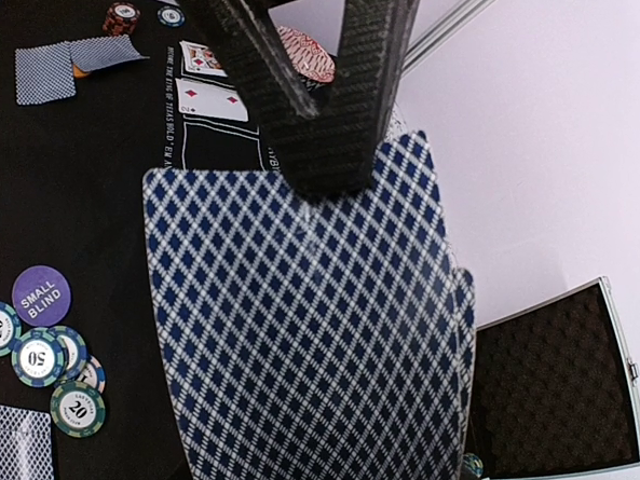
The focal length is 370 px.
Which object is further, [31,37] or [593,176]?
[593,176]

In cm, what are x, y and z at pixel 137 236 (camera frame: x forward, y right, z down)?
(28.0, -15.2, -0.2)

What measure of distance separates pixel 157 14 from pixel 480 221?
0.58m

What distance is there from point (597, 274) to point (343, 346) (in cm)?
50.7

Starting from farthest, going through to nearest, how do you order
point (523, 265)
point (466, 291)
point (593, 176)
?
point (523, 265)
point (593, 176)
point (466, 291)

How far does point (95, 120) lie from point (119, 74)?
0.07 metres

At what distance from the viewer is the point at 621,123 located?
0.37m

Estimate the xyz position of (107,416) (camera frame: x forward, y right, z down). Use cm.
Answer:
(20.8, -14.9, 12.6)

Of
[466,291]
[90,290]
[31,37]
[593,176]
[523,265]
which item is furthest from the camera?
[523,265]

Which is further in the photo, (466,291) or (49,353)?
(49,353)

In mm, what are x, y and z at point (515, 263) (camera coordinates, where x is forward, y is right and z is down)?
(505, 297, 37)

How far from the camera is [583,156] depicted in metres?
0.42

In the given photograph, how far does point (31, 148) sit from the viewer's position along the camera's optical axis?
24.2cm

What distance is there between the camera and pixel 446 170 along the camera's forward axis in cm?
61.6

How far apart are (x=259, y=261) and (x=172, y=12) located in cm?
51.5

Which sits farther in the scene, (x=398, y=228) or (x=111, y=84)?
(x=111, y=84)

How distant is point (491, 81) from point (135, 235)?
58.5 cm

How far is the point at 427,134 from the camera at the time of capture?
651 millimetres

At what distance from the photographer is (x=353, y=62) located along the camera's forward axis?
0.06 m

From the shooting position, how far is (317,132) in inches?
2.58

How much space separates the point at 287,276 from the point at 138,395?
9.31 inches

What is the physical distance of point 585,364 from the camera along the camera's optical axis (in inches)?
11.78

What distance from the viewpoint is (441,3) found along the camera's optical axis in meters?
0.57
